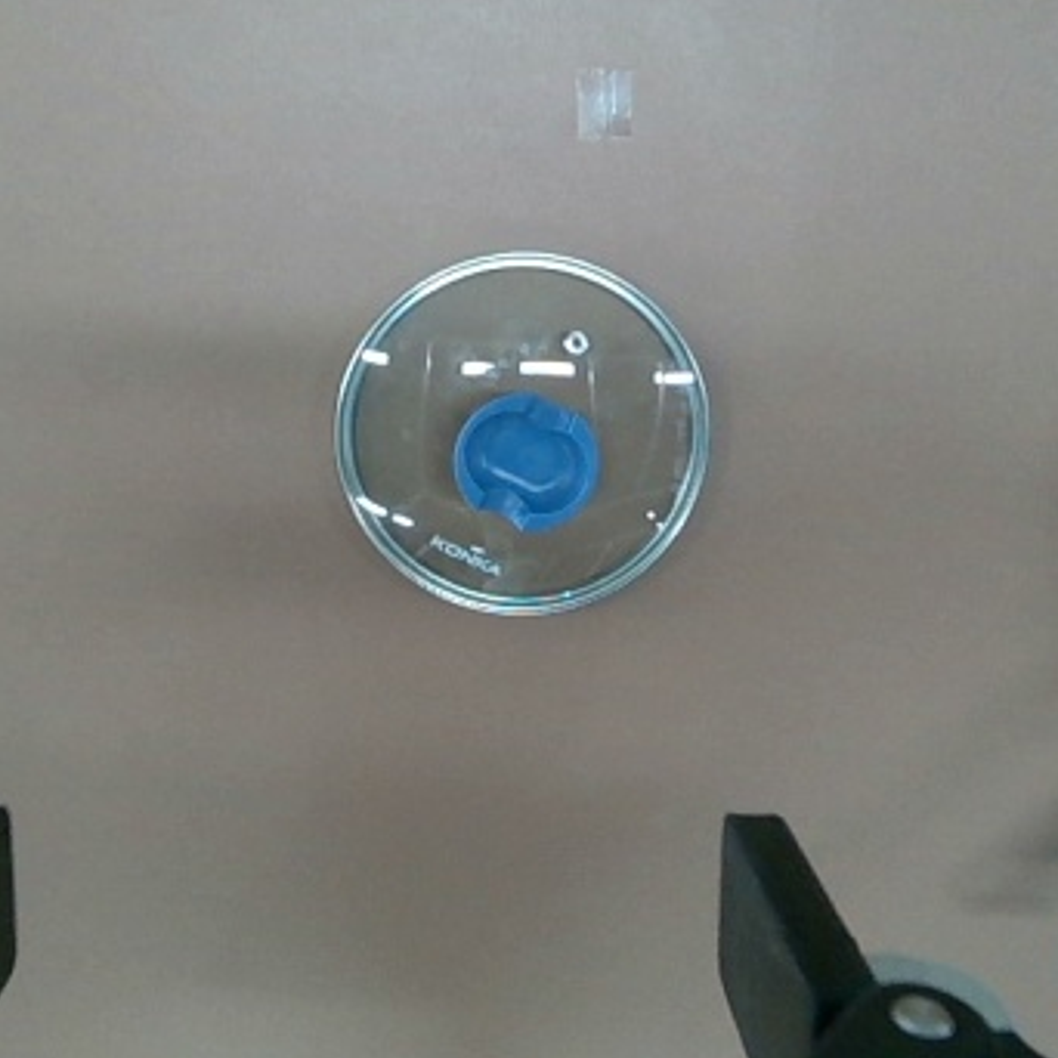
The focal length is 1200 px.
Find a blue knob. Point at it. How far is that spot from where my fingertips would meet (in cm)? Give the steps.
Where the fingertips would meet: at (373, 834), depth ≈ 16.4 cm
Blue knob: at (524, 453), depth ≈ 50.8 cm
Forward = object depth − fingertip depth = 50.8 − 16.4 = 34.4 cm
Right of the fingertips ≈ 4.2 cm
Down from the fingertips ≈ -3.2 cm
Total distance = √(forward² + right² + down²) = √(34.4² + 4.2² + (-3.2)²) = 34.8 cm
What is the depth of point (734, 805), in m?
0.593
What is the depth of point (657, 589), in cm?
57.2
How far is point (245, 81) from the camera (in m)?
0.529
